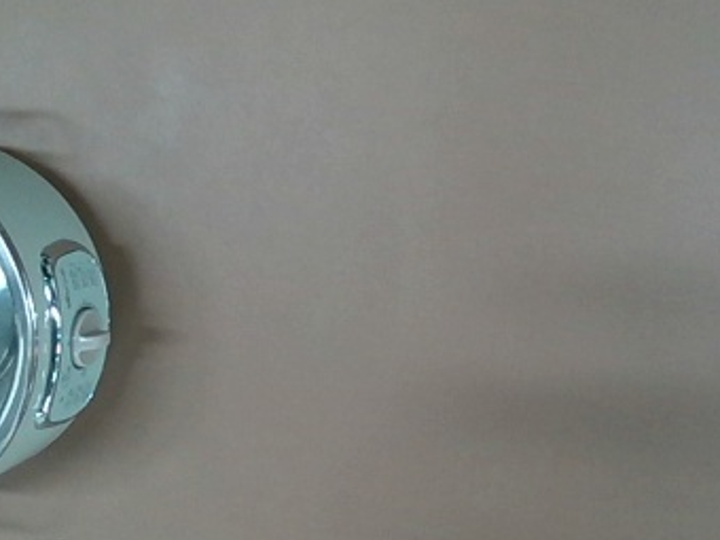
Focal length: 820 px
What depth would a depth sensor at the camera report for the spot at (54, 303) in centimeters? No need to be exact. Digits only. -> 51
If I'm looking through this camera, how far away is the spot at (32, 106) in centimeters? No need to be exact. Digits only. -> 61
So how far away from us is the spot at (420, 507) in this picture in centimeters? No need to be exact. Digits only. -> 62
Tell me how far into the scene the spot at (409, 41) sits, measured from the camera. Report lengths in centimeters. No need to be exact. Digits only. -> 59
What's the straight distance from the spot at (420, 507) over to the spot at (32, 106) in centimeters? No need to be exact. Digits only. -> 42
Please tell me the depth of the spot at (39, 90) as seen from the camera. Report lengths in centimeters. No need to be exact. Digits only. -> 61
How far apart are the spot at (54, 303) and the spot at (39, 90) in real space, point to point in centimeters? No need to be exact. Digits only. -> 19
